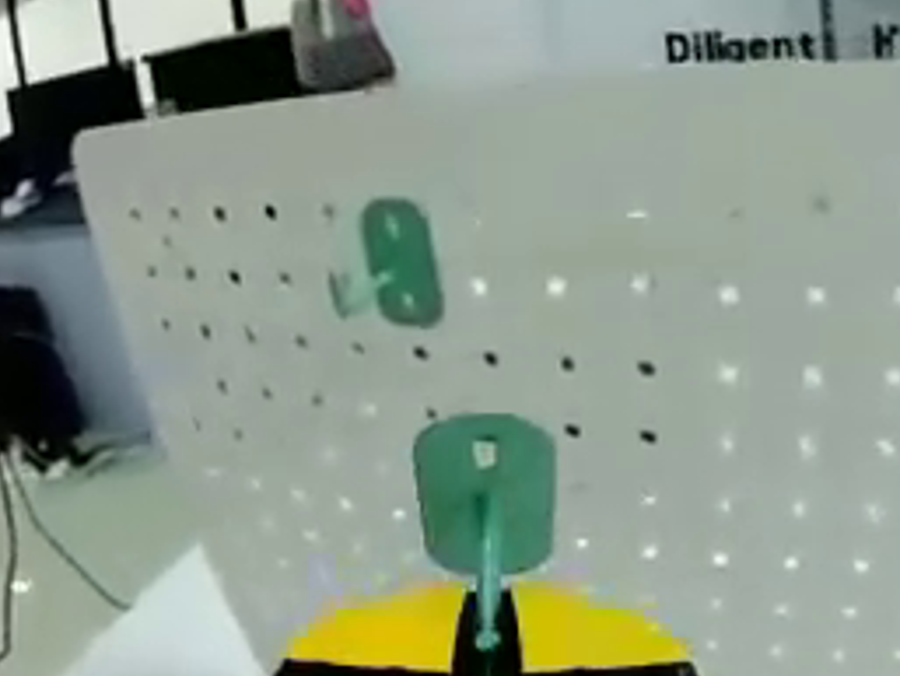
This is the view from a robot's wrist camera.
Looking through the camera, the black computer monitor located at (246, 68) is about 337.6 centimetres away.
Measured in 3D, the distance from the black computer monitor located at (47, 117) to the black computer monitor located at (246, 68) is 117.9 centimetres.
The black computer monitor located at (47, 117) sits 235.9 centimetres from the camera.
